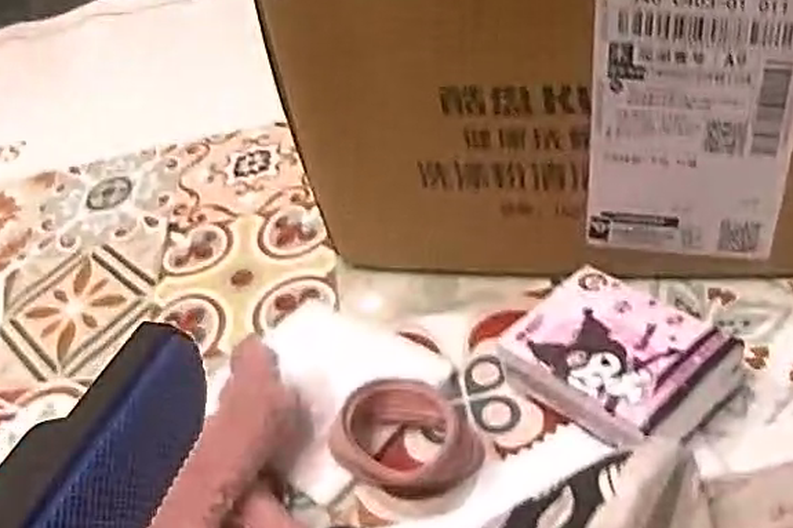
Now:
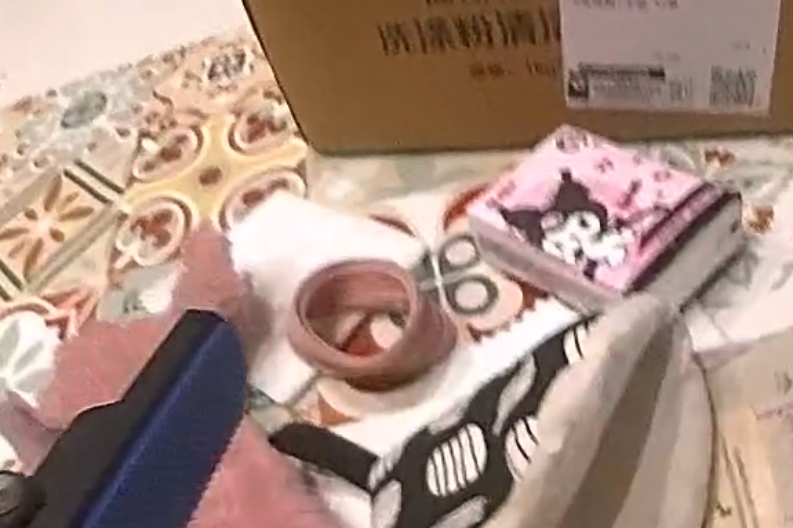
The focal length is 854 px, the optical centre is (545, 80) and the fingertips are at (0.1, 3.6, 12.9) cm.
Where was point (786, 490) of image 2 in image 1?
out of view
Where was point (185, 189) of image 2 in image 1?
[217, 288]
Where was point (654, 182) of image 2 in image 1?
[667, 326]
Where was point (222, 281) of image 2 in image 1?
[271, 392]
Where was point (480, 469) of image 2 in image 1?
out of view
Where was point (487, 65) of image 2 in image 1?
[517, 204]
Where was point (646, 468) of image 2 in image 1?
out of view
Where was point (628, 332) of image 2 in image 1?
[654, 474]
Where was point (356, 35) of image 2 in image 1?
[398, 169]
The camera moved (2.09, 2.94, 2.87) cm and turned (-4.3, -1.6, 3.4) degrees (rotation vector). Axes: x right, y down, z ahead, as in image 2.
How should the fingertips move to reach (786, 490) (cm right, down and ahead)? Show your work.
Match in image 1: out of view, so can't triangulate
Depth by eye ~ 17.5 cm
Right of the camera ~ 5.6 cm
Down from the camera ~ 9.5 cm
Offset = (right, down, depth) - fingertips = (5.6, 9.5, 17.5) - (0.1, 3.6, 12.9) = (5.5, 5.9, 4.6) cm
Between the fingers? no
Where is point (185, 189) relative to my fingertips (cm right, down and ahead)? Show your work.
Match in image 1: (217, 288)
Lens distortion: noticeable, but triangulation still works here
With the camera's turn undone = (217, 288) rotated by (4.3, 1.6, -3.4) degrees = (260, 237)
Disparity in x = 260 - 185 = 75 px
Pixels from centre = 260 - 545 = -285 px
Depth = (focal length * move right - pixels from centre * move ahead) / disparity = (854 * 2.09 - (-285) * 2.87) / 75 = (1784.86 - (-817.95)) / 75 = 2602.81 / 75 = 34.7 cm
Right of the camera ~ -15.7 cm
Down from the camera ~ 4.8 cm
Offset = (right, down, depth) - fingertips = (-15.7, 4.8, 34.7) - (0.1, 3.6, 12.9) = (-15.8, 1.2, 21.8) cm
Between the fingers? no
